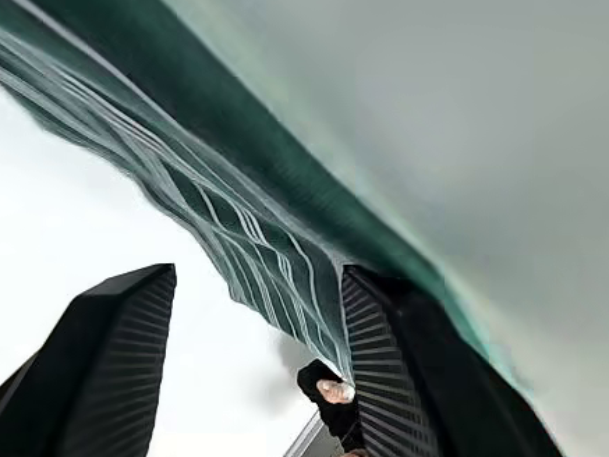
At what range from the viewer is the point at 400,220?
0.292ft

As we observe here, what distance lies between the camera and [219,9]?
0.08 meters

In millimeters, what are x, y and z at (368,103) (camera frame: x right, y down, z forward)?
(11, -21, 75)

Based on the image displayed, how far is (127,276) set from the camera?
8.1 cm

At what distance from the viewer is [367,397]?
0.276ft

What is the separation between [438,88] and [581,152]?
21 millimetres

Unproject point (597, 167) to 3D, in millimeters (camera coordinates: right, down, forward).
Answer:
(39, -8, 62)

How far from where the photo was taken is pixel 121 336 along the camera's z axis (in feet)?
0.22

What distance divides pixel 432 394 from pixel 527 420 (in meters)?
0.01

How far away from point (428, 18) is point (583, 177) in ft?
0.10

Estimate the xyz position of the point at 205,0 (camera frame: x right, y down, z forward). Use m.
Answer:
(-0.018, -0.041, 0.079)

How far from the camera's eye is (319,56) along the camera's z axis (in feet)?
0.24

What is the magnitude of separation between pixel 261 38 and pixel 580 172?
56 mm

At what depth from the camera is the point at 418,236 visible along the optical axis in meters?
0.09

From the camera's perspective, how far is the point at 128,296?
7.3cm

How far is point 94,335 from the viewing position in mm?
63

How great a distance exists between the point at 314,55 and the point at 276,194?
1.20 inches
